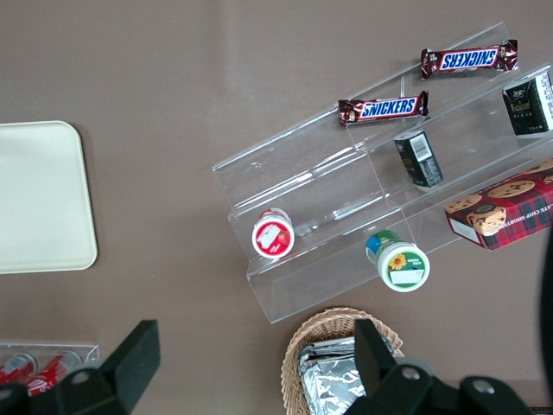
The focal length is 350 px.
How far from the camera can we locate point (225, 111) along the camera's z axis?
54.7 centimetres

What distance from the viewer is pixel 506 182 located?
1.416ft

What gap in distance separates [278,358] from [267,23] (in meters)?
0.562

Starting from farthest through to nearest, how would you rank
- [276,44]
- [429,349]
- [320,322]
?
[429,349]
[320,322]
[276,44]

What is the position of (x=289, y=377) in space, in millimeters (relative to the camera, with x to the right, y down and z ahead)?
(12, 296, 591)

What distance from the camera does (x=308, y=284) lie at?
51.8 cm

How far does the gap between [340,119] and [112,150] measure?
14.53 inches

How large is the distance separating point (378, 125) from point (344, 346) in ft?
1.173

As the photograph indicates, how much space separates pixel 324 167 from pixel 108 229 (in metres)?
0.378

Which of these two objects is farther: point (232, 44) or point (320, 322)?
point (320, 322)

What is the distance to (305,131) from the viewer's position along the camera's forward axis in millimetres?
548

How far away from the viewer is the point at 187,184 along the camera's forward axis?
0.569 metres

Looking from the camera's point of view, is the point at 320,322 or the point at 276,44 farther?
the point at 320,322

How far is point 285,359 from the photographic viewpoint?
586 millimetres

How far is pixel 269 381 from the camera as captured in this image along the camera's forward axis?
2.070ft

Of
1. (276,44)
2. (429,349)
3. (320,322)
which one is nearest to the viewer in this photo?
(276,44)

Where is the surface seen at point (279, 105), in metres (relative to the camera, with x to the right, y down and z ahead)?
(-0.004, -0.157, 0.544)

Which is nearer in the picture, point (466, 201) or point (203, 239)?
point (466, 201)

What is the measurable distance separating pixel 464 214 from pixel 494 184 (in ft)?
0.590

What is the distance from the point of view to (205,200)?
1.880ft

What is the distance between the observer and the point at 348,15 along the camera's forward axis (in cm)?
52.1

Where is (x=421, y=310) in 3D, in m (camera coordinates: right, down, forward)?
(0.244, 0.186, 0.604)

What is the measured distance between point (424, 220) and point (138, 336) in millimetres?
452
